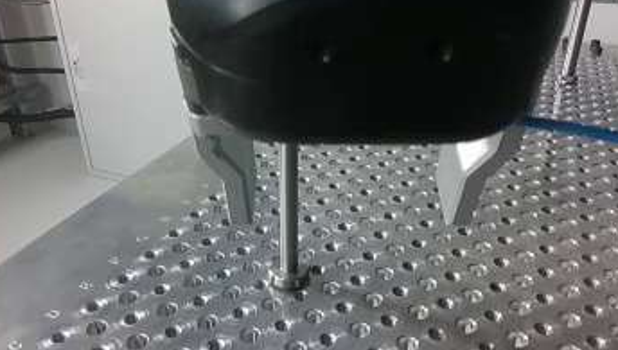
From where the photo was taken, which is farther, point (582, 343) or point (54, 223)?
point (54, 223)

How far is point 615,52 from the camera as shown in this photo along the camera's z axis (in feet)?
1.953

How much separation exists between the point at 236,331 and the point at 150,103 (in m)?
1.389

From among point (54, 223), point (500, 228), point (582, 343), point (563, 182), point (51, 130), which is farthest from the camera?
point (51, 130)

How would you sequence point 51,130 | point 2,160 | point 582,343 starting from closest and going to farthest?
1. point 582,343
2. point 2,160
3. point 51,130

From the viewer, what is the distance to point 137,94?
152.5 cm

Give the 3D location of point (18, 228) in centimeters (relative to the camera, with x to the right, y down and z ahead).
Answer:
(-79.0, 14.7, 149.0)

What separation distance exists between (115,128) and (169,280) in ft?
4.796

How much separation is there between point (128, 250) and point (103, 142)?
1.491m

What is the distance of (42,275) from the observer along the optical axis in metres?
0.256

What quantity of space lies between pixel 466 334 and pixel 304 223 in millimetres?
106

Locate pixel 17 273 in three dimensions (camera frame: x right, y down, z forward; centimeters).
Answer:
(-13.7, 4.6, 25.6)

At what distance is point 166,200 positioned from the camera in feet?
1.040

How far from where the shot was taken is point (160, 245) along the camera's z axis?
0.913 ft

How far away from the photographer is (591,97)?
1.559ft

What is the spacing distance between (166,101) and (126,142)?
22.3 centimetres

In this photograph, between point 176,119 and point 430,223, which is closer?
point 430,223

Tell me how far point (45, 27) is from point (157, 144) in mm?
622

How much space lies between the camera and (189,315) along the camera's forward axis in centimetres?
23.4

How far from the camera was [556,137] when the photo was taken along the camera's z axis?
0.400m

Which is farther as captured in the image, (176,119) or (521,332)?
(176,119)

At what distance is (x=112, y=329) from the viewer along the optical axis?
8.88 inches

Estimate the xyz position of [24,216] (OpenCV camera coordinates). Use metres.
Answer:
(-0.803, 0.117, 1.542)
